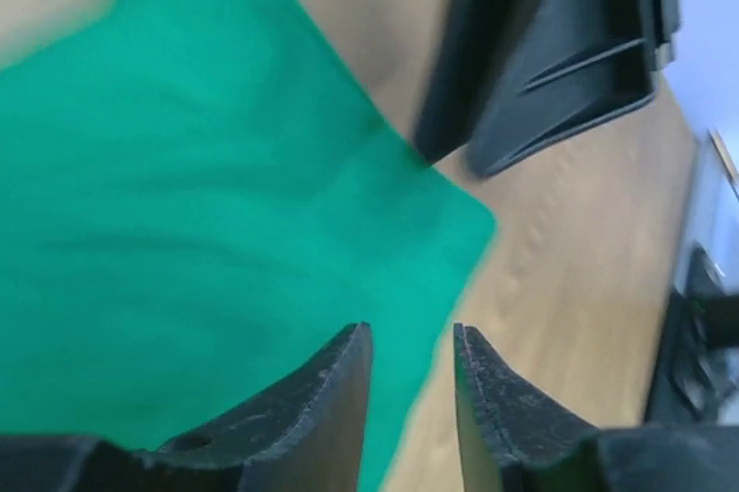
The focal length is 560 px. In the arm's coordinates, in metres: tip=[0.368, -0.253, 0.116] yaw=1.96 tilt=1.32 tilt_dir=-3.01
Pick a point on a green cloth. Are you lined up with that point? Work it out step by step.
Green cloth: pixel (199, 201)
Going straight down, the gripper lands at: (243, 374)
Offset right in the picture ≈ -0.026 m
Offset up in the picture ≈ 0.065 m
Picture right, in the arm's axes = (cos(yaw), sin(yaw)) = (cos(1.96), sin(1.96)) = (-0.379, 0.925)
Picture up, in the arm's axes = (-sin(yaw), cos(yaw)) = (-0.925, -0.379)
Move = offset right × picture right + offset up × picture up = -0.026 × (-0.379, 0.925) + 0.065 × (-0.925, -0.379) = (-0.050, -0.049) m
Goal = tip + move = (0.368, -0.253) + (-0.050, -0.049) = (0.318, -0.302) m
Length of the move = √((-0.050)² + (-0.049)²) = 0.070 m
Lined up (within 0.02 m)? 0.070 ≥ 0.02, so no
